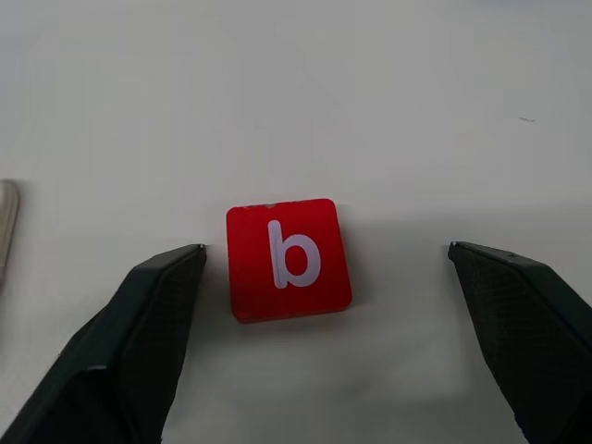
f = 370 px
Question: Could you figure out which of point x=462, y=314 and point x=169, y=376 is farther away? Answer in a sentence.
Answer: Of point x=462, y=314 and point x=169, y=376, the one sitting further away is point x=462, y=314.

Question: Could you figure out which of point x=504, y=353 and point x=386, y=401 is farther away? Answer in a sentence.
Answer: Of point x=504, y=353 and point x=386, y=401, the one sitting further away is point x=386, y=401.

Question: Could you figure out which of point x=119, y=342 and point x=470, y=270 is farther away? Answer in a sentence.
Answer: Of point x=119, y=342 and point x=470, y=270, the one sitting further away is point x=470, y=270.

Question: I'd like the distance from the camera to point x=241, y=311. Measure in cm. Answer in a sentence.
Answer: Point x=241, y=311 is at a depth of 9.8 centimeters.

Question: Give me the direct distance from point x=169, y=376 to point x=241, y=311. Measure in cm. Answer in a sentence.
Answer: A straight line from point x=169, y=376 to point x=241, y=311 would be 2.8 centimeters long.

